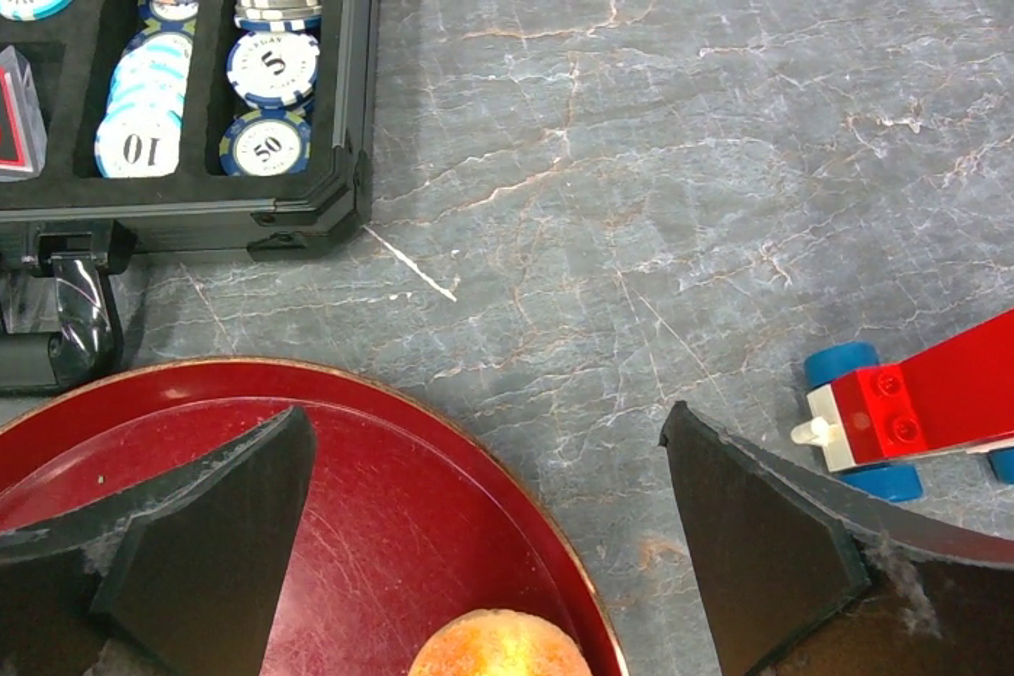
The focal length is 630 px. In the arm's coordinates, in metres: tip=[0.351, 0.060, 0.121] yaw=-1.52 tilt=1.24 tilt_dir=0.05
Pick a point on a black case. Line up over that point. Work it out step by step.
Black case: pixel (60, 224)
Spot straight below the gripper: (492, 478)
Offset right in the picture ≈ -0.166 m
Offset up in the picture ≈ 0.092 m
Picture right, in the arm's axes = (cos(yaw), sin(yaw)) = (cos(-1.52), sin(-1.52)) = (0.051, -0.999)
Picture up, in the arm's axes = (-sin(yaw), cos(yaw)) = (0.999, 0.051)
Move = offset right × picture right + offset up × picture up = -0.166 × (0.051, -0.999) + 0.092 × (0.999, 0.051) = (0.083, 0.171) m
Goal = tip + move = (0.351, 0.060) + (0.083, 0.171) = (0.434, 0.231) m
Distance to move = √(0.083² + 0.171²) = 0.190 m
Lined up already (within 0.02 m)? 0.190 ≥ 0.02, so no
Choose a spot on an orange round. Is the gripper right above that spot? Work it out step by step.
Orange round: pixel (500, 654)
Spot straight below the gripper: (492, 478)
Offset right in the picture ≈ 0.003 m
Offset up in the picture ≈ -0.058 m
Picture right, in the arm's axes = (cos(yaw), sin(yaw)) = (cos(-1.52), sin(-1.52)) = (0.051, -0.999)
Picture up, in the arm's axes = (-sin(yaw), cos(yaw)) = (0.999, 0.051)
Move = offset right × picture right + offset up × picture up = 0.003 × (0.051, -0.999) + (-0.058) × (0.999, 0.051) = (-0.058, -0.006) m
Goal = tip + move = (0.351, 0.060) + (-0.058, -0.006) = (0.293, 0.054) m
Distance to move = √((-0.058)² + (-0.006)²) = 0.058 m
Lined up (within 0.02 m)? 0.058 ≥ 0.02, so no
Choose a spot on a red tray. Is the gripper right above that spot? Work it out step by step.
Red tray: pixel (432, 544)
Spot straight below the gripper: (492, 478)
Offset right in the picture ≈ -0.024 m
Offset up in the picture ≈ -0.023 m
Picture right, in the arm's axes = (cos(yaw), sin(yaw)) = (cos(-1.52), sin(-1.52)) = (0.051, -0.999)
Picture up, in the arm's axes = (-sin(yaw), cos(yaw)) = (0.999, 0.051)
Move = offset right × picture right + offset up × picture up = -0.024 × (0.051, -0.999) + (-0.023) × (0.999, 0.051) = (-0.024, 0.023) m
Goal = tip + move = (0.351, 0.060) + (-0.024, 0.023) = (0.327, 0.083) m
Distance to move = √((-0.024)² + 0.023²) = 0.033 m
Lined up (within 0.02 m)? 0.033 ≥ 0.02, so no
